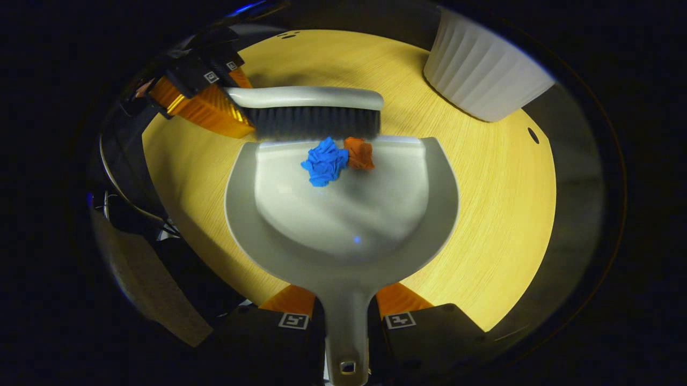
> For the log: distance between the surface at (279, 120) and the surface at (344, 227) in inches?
5.1 inches
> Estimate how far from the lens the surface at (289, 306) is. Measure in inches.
3.3 inches
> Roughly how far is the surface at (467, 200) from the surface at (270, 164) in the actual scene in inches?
9.1 inches
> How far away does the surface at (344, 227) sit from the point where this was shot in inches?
6.3 inches
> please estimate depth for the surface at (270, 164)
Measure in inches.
6.7 inches
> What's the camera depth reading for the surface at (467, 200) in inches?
6.6 inches
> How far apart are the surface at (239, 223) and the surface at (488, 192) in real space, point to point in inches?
11.3 inches
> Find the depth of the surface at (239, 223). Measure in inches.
5.2 inches
